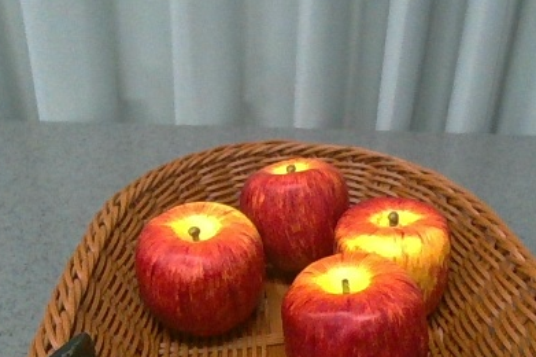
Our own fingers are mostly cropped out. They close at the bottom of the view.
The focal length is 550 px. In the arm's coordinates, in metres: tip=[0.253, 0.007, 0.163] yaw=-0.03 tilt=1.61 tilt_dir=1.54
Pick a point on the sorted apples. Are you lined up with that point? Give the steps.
Sorted apples: pixel (354, 326)
Going straight down, the gripper lands: below the image
Gap right in the image ≈ 0.032 m
Gap up in the image ≈ 0.112 m
Image right, in the arm's axes = (cos(yaw), sin(yaw)) = (cos(-0.03), sin(-0.03)) = (1.000, -0.030)
Image up, in the arm's axes = (-sin(yaw), cos(yaw)) = (0.030, 1.000)
Move = gap right × image right + gap up × image up = 0.032 × (1.000, -0.030) + 0.112 × (0.030, 1.000) = (0.035, 0.111) m
Goal = tip + move = (0.253, 0.007) + (0.035, 0.111) = (0.288, 0.118) m
Distance to move = √(0.035² + 0.111²) = 0.116 m
Lined up (within 0.02 m)? 0.116 ≥ 0.02, so no
